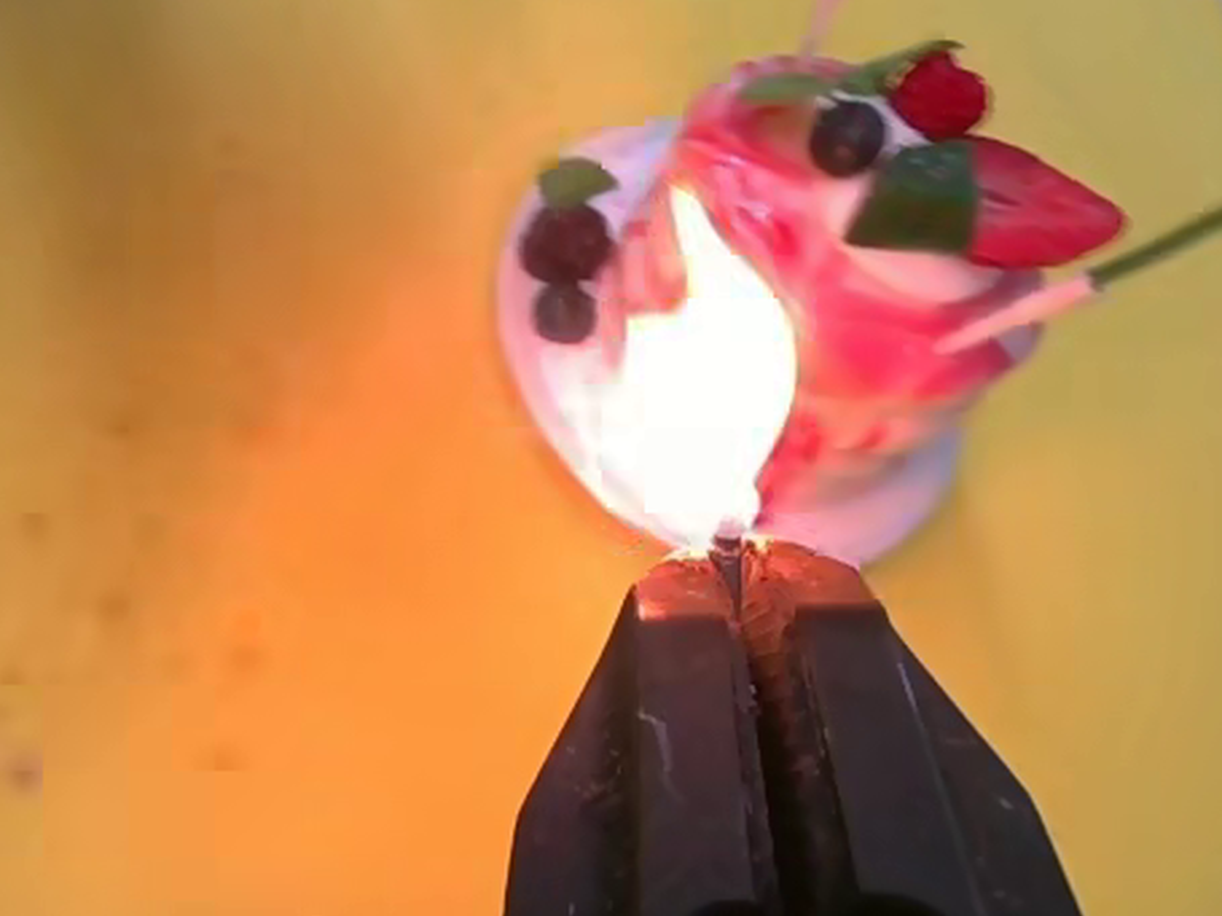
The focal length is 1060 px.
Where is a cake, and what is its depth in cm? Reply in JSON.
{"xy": [820, 283], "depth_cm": 20.0}
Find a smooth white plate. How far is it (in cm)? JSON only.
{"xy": [903, 498], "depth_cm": 24.6}
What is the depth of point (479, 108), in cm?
25.9
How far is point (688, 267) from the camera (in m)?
0.210
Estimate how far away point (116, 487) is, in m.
0.197
